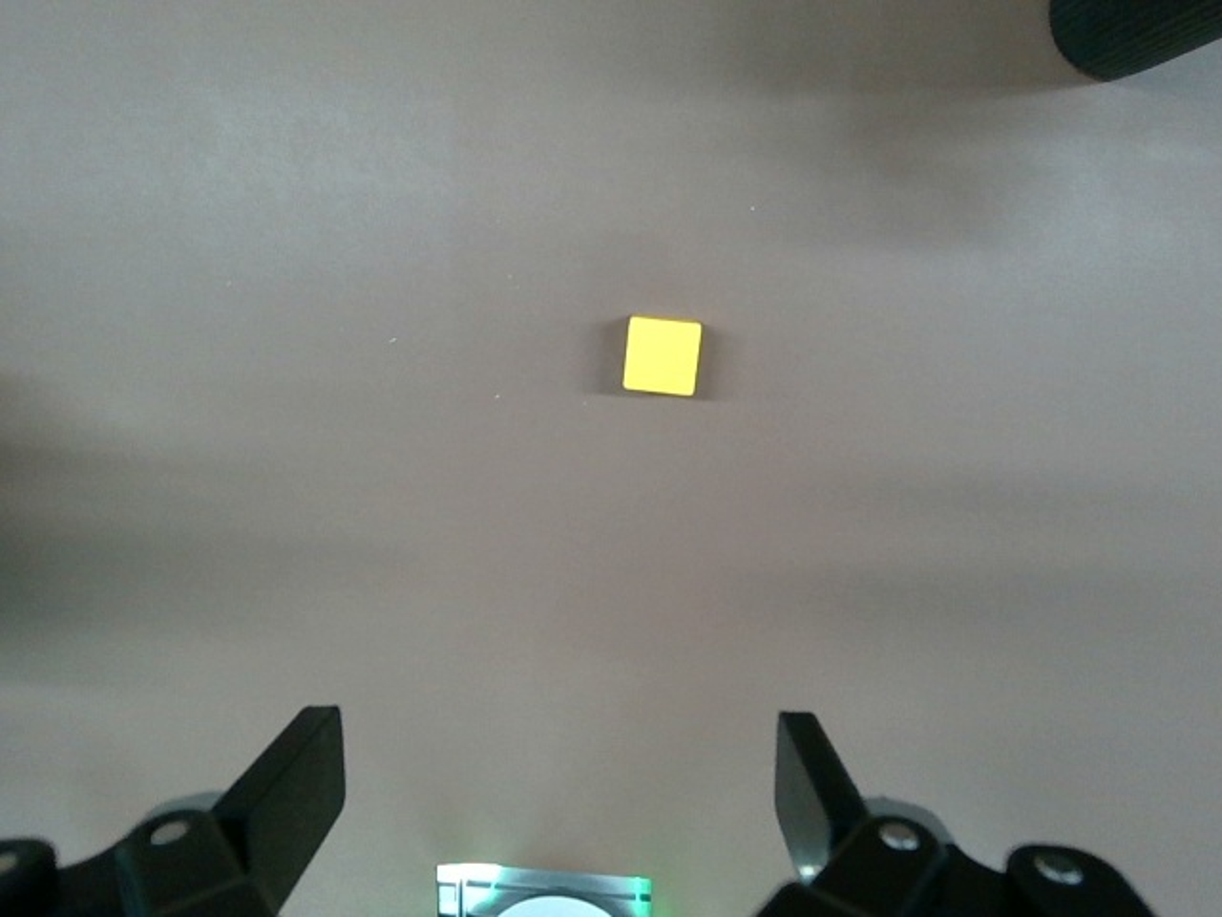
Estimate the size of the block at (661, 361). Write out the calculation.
Physical span ≈ 5.0 cm
Opposite edges: (658, 391), (666, 319)
Span in the image = sqrt((666 - 658)^2 + (391 - 319)^2) = 72 px
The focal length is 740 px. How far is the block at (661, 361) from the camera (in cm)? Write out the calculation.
Distance = focal length * physical span / span in the image = 740 * 5.0 / 72 = 51.4 cm
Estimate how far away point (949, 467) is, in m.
0.568
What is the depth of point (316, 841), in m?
0.135
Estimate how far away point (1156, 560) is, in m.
0.578
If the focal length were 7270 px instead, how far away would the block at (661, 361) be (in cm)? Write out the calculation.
Distance = focal length * physical span / span in the image = 7270 * 5.0 / 72 = 504.9 cm
